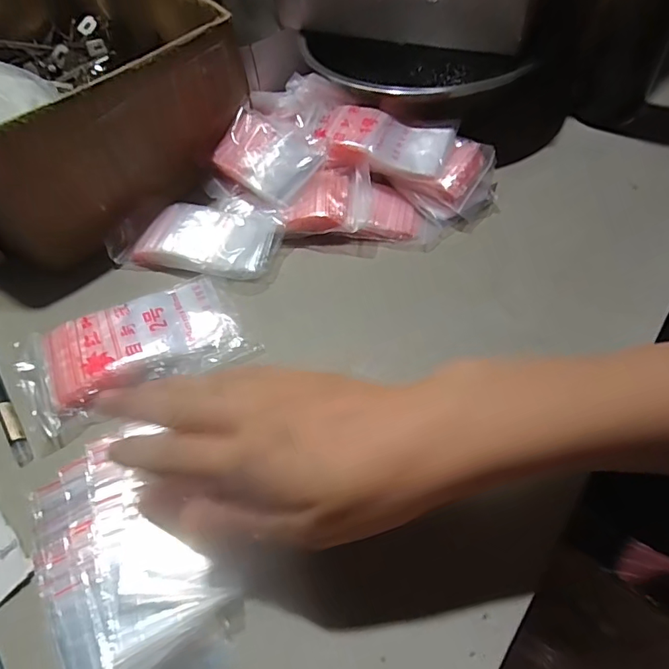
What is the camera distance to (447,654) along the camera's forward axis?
0.232 metres

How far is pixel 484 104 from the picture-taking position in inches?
18.95

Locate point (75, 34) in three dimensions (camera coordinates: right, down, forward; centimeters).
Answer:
(-30.8, -35.8, 59.0)

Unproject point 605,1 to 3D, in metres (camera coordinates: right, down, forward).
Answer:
(0.239, -0.294, 0.438)

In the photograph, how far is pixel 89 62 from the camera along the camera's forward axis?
1.868 feet

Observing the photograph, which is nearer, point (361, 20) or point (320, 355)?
point (320, 355)

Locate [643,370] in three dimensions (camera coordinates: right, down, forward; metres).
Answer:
(0.147, 0.017, 0.235)

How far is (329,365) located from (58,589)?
194mm

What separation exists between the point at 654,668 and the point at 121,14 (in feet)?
2.520

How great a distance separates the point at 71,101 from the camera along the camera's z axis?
0.353 meters

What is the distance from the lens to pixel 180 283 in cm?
38.6

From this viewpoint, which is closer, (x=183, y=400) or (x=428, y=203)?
(x=183, y=400)

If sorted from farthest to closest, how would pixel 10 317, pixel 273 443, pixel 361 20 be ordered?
pixel 361 20 > pixel 10 317 > pixel 273 443

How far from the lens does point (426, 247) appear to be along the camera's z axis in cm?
40.1

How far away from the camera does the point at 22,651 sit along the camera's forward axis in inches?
9.79

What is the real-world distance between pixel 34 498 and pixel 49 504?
14mm

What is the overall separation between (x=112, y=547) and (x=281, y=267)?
0.229 meters

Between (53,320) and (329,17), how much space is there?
391mm

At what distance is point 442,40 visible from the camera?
0.456m

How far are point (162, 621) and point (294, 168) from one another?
0.334 m

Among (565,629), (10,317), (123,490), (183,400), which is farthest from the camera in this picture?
(10,317)

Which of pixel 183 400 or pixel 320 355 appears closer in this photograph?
pixel 183 400

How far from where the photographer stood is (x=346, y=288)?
380 mm
